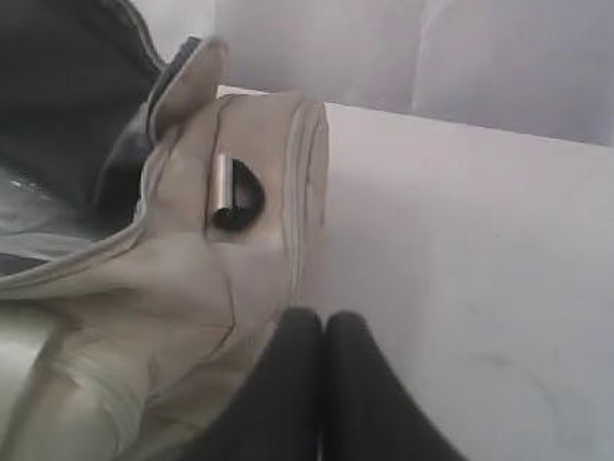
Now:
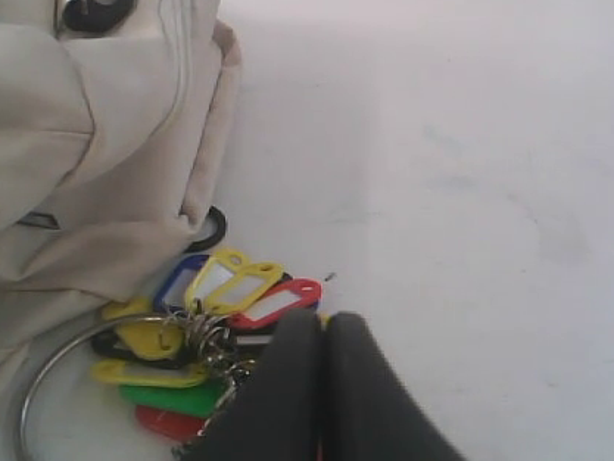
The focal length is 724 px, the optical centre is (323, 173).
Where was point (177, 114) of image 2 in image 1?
[286, 307]
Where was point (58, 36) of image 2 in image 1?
[206, 232]
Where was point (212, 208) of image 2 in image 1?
hidden
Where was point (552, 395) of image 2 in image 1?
out of view
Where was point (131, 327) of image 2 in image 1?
hidden
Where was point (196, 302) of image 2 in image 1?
hidden
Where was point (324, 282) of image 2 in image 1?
hidden
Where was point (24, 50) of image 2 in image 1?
[195, 265]
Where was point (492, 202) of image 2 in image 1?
[521, 386]
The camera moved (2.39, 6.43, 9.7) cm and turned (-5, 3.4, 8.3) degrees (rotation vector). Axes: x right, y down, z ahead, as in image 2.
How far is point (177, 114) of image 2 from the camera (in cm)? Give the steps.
In image 1: (286, 307)
Lens distortion: small
Without the rotation = (286, 307) rotated by (5, -3.4, -8.3) degrees = (259, 250)
Shift in y = 250 - 114 = 136 px
Pixels from centre = 250 - 173 = 77 px
Depth = (focal length × move down - pixels from centre × move ahead) / shift = (724 × 6.43 - 77 × 9.7) / 136 = (4655.32 - 746.9) / 136 = 3908.42 / 136 = 28.7 cm
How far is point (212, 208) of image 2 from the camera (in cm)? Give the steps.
In image 1: hidden, so can't triangulate
Depth by eye ≈ 38.4 cm
